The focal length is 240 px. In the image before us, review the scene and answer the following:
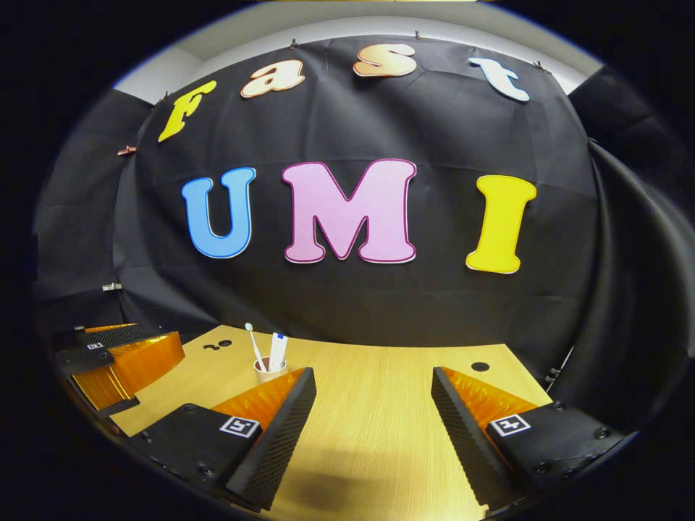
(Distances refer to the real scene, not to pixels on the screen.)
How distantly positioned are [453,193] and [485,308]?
404 millimetres

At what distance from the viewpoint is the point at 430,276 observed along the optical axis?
62.1cm

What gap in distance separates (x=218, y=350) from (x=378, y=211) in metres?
0.743

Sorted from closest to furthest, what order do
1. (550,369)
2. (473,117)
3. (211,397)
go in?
1. (211,397)
2. (473,117)
3. (550,369)

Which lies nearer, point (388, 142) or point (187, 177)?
point (388, 142)

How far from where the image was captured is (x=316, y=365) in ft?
2.073

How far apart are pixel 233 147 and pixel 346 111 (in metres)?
0.384

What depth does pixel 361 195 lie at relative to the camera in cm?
59.2

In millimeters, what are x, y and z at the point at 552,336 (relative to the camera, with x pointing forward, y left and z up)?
(545, -726, -307)

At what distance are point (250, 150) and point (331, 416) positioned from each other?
0.852 metres

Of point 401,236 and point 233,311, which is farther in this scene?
point 233,311

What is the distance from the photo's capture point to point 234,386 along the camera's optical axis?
0.485 metres

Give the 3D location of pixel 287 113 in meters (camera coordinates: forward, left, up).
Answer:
(0.581, 0.206, 0.524)

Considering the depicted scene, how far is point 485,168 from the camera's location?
0.508 metres

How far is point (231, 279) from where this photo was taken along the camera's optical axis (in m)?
0.763

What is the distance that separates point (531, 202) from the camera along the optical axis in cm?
48.5

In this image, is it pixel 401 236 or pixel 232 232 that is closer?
pixel 401 236

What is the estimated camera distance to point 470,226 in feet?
1.829

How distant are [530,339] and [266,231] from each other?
0.976 m

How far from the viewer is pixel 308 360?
65.9 centimetres

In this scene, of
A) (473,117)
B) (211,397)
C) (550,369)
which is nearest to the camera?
(211,397)

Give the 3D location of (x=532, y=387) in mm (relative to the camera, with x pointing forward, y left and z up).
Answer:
(367, -468, -376)

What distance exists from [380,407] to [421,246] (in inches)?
18.78
